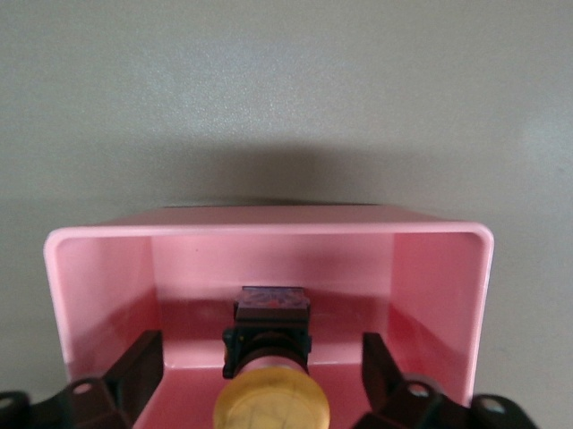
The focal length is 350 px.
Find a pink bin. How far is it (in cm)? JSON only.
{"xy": [397, 273], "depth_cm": 18.0}
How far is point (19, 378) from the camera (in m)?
0.187
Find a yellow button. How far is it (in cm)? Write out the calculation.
Pixel: (273, 397)
Edges: (218, 397), (325, 397)
Size in pixels = 325 - 218 = 107 px
Real size ≈ 3.4 cm
Depth = focal length × real size / size in pixels = 350 × 3.4 / 107 = 11.1 cm
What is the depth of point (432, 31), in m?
0.163
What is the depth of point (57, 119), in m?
0.161
